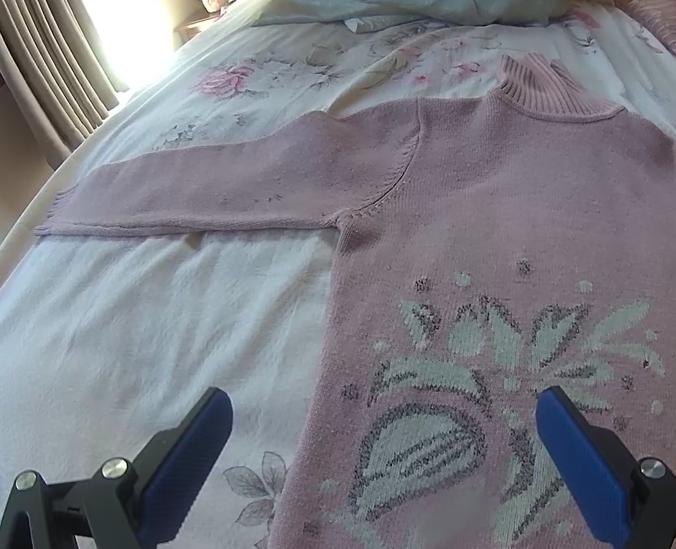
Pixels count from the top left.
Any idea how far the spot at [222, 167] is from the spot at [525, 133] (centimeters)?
33.3 centimeters
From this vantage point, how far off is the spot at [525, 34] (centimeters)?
50.2 centimeters
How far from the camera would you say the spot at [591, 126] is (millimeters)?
318 millimeters
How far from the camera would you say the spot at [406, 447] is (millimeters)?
223 millimeters
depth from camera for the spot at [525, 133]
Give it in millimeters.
342 millimeters
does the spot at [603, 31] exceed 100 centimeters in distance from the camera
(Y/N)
N
